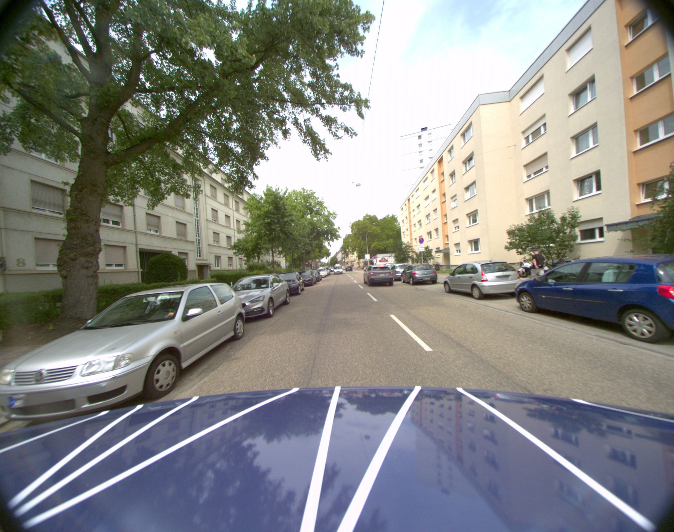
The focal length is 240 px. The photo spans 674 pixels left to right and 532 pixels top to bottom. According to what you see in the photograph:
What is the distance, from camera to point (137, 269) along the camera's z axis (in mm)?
18129

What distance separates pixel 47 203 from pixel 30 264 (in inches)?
139

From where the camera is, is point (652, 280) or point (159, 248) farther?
point (159, 248)

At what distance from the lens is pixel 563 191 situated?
16.0m

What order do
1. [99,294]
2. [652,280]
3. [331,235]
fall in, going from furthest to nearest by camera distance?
[331,235] > [99,294] > [652,280]

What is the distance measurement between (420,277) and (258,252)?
17.3 meters

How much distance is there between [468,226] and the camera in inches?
971

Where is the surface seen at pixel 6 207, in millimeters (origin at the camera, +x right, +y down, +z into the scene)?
(-15677, -2906, 11194)

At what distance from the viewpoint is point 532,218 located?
16.0 m

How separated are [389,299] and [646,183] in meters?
14.4

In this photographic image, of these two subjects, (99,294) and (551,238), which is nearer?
(99,294)

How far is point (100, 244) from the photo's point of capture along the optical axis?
7378 mm

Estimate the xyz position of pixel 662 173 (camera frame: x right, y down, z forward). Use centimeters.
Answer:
(1531, -448, 1118)

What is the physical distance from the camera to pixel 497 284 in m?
8.70

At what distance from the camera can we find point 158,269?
13.3 metres

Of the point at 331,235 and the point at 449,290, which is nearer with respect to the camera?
the point at 449,290

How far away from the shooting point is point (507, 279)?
8.69 metres

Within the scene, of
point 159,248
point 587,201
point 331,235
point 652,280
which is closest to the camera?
point 652,280

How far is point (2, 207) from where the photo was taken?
1106 cm

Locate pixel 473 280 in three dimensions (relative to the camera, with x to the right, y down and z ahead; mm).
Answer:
(5406, 477, 9475)

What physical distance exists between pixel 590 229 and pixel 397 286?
12158mm

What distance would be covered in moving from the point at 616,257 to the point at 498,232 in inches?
323

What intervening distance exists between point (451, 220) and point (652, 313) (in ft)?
87.9
